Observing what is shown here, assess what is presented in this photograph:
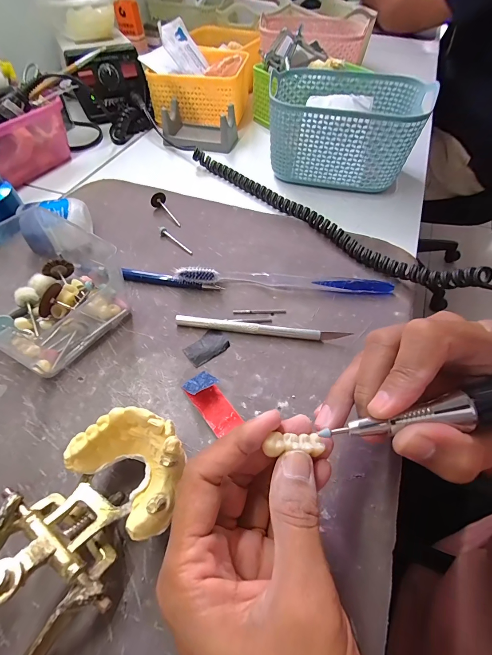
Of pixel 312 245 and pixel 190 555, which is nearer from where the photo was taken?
pixel 190 555

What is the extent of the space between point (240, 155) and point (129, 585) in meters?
0.48

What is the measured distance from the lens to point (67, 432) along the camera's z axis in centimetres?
19.4

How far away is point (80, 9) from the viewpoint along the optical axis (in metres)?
0.45

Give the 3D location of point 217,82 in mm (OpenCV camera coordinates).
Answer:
(-38, -327, 430)

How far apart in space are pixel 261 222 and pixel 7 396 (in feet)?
0.90

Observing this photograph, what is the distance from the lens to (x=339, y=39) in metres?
0.48

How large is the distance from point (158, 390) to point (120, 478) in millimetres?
60

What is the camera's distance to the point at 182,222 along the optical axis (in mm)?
334

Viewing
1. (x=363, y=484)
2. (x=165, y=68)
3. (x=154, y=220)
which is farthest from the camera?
(x=165, y=68)

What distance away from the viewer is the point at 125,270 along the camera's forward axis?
0.27 meters

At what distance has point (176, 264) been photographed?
0.30 metres

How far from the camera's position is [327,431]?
13.8 cm

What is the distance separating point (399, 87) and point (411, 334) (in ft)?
1.26

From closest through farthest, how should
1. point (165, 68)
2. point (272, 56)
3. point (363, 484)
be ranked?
1. point (363, 484)
2. point (272, 56)
3. point (165, 68)

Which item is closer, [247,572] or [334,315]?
[247,572]

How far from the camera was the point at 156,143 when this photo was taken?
17.90 inches

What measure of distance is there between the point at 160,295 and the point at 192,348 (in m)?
0.07

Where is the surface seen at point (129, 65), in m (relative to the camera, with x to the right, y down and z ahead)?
(-0.165, -0.368, 0.455)

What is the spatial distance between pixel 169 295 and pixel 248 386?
0.371 feet

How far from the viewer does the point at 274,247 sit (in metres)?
0.31

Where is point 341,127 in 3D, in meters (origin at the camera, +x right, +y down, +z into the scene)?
(0.097, -0.201, 0.323)

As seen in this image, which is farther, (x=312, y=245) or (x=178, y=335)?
(x=312, y=245)
